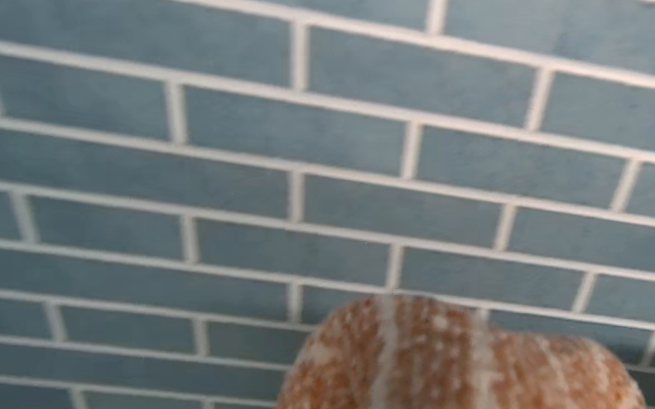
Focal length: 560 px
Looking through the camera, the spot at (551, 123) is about 27.6 centimetres away.
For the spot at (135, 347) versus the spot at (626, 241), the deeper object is the spot at (135, 347).
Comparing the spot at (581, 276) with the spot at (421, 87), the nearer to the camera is the spot at (421, 87).
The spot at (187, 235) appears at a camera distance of 37.6 centimetres.
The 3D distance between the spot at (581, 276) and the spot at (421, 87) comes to 15.9 centimetres.
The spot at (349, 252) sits 36.0 centimetres from the camera.
